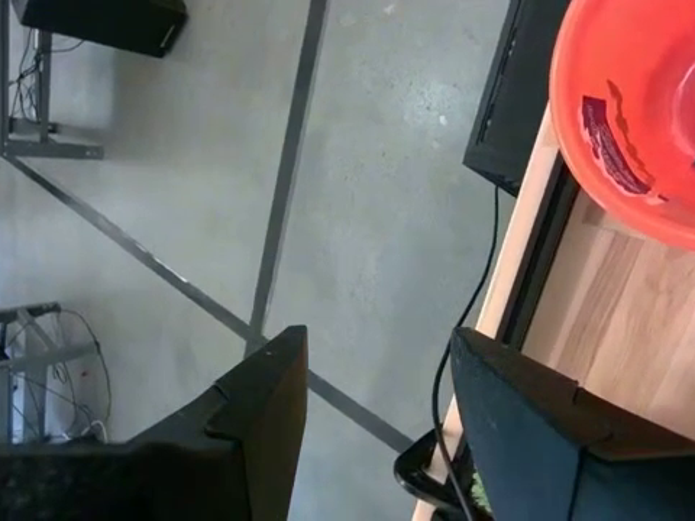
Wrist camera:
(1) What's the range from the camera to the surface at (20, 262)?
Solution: About 136.2 in
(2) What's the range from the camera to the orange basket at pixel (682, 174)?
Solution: About 11.7 in
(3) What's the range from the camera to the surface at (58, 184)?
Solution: About 114.1 in
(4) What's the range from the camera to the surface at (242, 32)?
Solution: About 68.8 in
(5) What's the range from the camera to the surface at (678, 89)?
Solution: About 12.0 in
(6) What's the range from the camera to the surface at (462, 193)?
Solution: About 50.9 in
